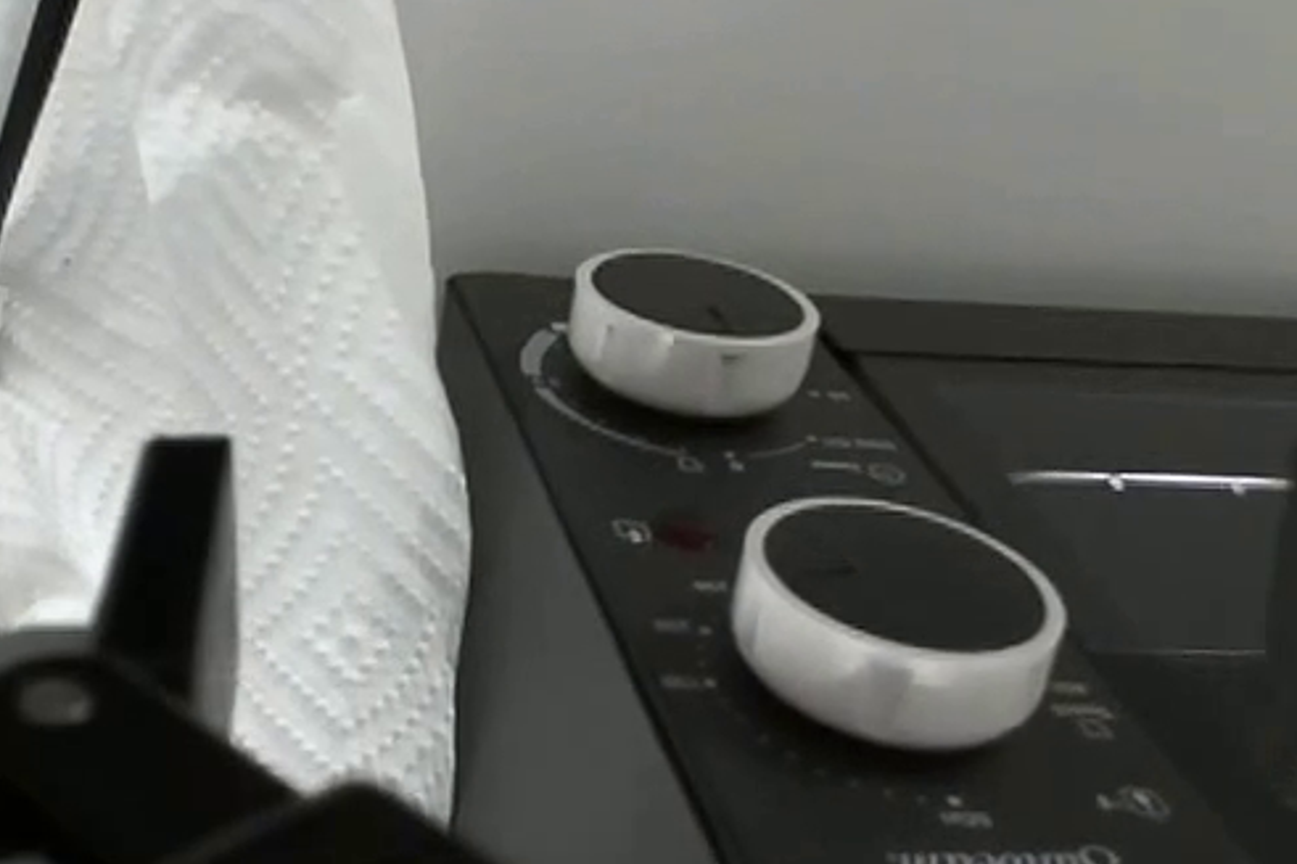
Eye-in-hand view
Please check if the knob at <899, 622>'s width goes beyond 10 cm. nope
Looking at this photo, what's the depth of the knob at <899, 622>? 24.8 cm
